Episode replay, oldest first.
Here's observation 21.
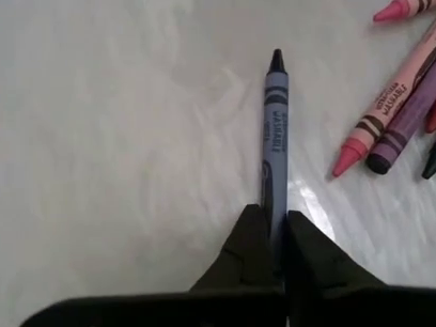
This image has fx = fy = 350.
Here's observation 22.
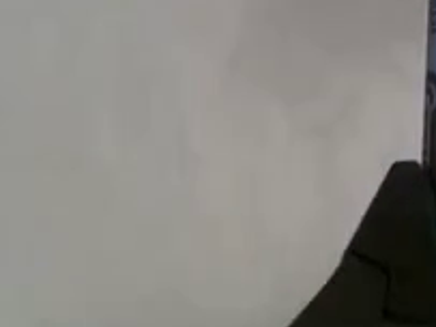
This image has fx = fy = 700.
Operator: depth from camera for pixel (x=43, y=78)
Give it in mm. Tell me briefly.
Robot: About 223 millimetres.
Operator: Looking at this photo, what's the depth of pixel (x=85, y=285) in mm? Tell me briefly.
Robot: 206 millimetres, roughly.
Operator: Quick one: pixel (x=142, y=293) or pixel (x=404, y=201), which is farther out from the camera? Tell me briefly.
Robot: Pixel (x=142, y=293) is the farther one.
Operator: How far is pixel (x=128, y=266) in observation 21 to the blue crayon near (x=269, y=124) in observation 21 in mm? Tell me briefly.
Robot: Roughly 65 millimetres.
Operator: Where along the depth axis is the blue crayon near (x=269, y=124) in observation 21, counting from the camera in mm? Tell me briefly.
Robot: It's roughly 118 millimetres from the lens.
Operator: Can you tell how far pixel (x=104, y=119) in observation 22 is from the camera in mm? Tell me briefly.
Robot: The camera is 213 millimetres from pixel (x=104, y=119) in observation 22.
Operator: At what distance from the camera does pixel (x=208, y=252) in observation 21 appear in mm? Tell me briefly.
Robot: 111 millimetres, roughly.
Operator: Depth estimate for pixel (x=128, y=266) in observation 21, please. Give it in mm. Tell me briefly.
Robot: 111 millimetres.
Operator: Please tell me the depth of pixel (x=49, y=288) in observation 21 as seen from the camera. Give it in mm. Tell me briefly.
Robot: The camera is 107 millimetres from pixel (x=49, y=288) in observation 21.
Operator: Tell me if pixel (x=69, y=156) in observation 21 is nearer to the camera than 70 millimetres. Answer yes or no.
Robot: No.
